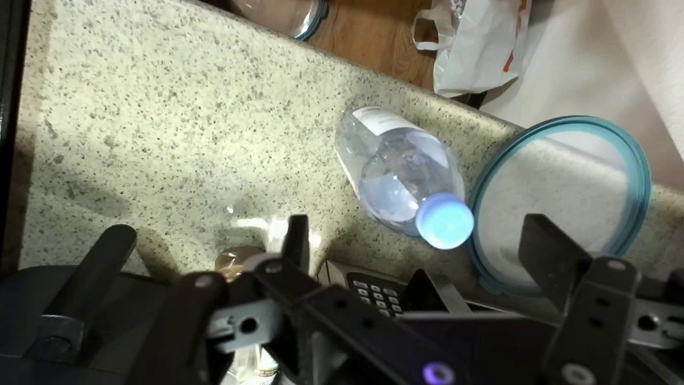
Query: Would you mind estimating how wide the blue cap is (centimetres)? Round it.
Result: Close to 3 cm.
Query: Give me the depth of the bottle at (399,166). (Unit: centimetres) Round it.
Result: About 27 cm.
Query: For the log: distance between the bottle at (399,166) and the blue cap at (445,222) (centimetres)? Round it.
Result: Roughly 6 cm in a straight line.
